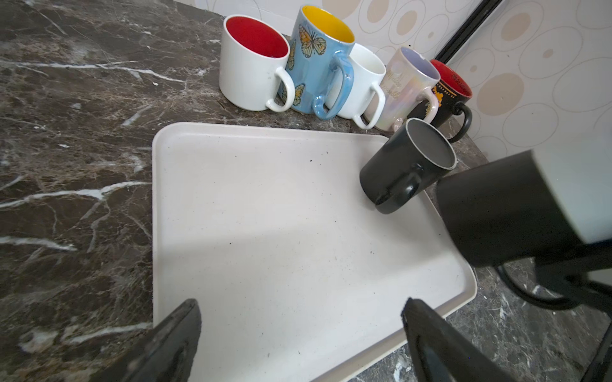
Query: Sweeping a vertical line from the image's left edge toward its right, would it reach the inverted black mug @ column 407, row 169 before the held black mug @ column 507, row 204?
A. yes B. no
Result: A
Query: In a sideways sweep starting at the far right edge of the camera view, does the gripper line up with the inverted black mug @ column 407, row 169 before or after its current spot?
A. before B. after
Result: A
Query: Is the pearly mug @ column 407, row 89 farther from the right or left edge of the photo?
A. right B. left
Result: B
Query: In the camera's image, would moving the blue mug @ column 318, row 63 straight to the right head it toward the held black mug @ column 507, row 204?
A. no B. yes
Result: B
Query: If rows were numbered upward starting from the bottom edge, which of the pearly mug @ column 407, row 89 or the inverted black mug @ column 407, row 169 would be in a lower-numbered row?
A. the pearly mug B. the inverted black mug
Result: B
